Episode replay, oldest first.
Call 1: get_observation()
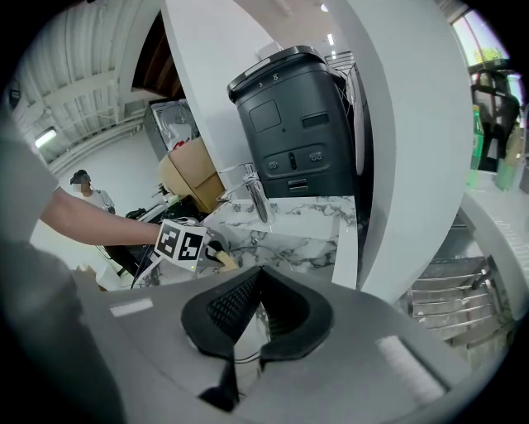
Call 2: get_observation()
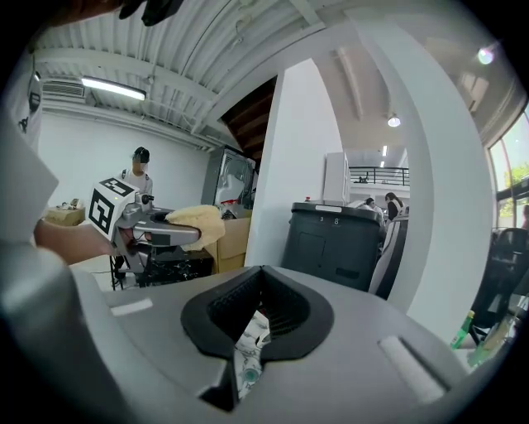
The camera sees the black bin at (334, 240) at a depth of 57 centimeters.
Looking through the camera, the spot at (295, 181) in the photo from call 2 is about 106 centimeters away.
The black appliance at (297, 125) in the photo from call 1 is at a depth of 48 centimeters.
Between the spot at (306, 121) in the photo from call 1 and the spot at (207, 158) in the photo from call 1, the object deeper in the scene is the spot at (207, 158) in the photo from call 1.
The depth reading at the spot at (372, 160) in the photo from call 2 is 369 centimeters.
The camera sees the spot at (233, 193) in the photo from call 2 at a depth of 166 centimeters.
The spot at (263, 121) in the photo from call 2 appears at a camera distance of 166 centimeters.
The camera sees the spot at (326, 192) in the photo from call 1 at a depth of 59 centimeters.
